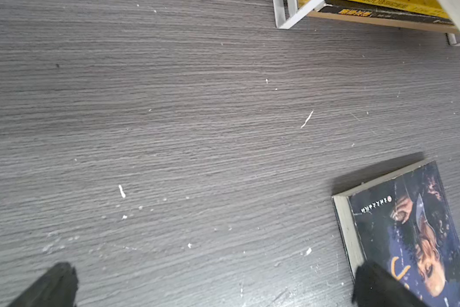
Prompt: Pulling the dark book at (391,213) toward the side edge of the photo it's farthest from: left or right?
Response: left

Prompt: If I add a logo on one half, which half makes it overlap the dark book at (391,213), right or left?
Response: right

